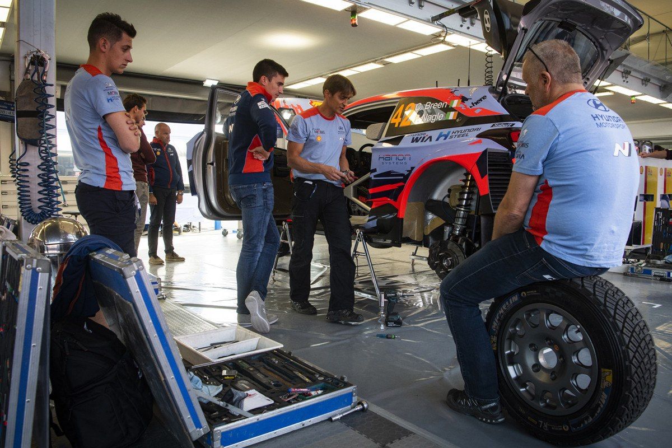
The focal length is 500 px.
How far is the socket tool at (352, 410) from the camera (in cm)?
210.9
